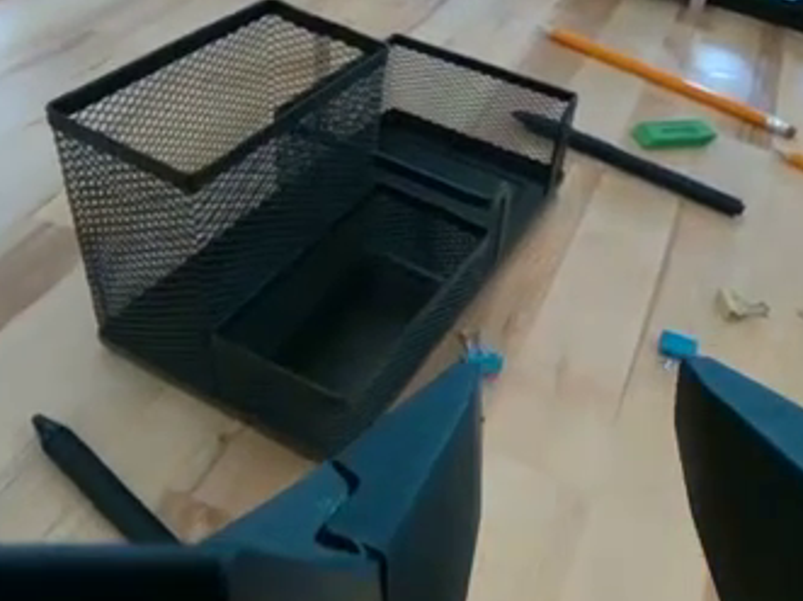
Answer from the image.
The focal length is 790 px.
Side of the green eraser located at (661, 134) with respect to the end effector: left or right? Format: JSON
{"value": "right"}
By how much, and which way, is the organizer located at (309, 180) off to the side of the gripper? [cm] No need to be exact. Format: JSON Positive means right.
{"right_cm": -8}
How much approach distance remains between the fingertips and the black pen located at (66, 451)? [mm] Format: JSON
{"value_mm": 112}
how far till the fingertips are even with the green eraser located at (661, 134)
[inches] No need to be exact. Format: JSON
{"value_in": 14}
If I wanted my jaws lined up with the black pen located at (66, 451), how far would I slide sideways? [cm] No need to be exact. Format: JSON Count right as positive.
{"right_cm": -15}
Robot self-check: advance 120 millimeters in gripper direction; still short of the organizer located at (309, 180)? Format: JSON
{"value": true}
